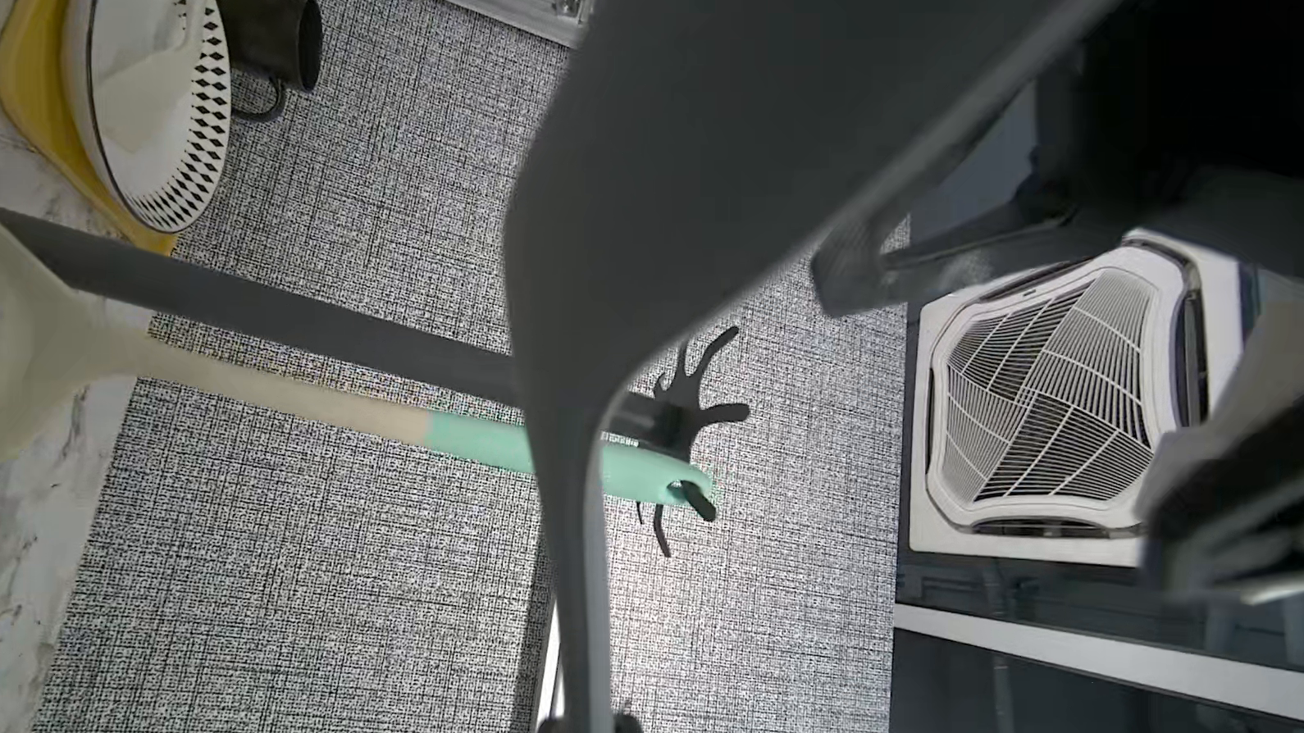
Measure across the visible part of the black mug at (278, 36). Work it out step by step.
Actual span: about 9.5 cm
Opposite edges: (228, 45), (322, 29)
Span in pixels = sqrt((322 - 228)^2 + (45 - 29)^2) = 95 px
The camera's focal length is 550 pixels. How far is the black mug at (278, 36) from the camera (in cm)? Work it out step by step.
Depth = focal length * actual span / span in pixels = 550 * 9.5 / 95 = 55.0 cm
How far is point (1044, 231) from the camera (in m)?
0.123
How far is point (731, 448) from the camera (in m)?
0.758
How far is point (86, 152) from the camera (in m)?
0.408
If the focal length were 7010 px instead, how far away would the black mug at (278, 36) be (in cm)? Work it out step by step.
Depth = focal length * actual span / span in pixels = 7010 * 9.5 / 95 = 701.0 cm
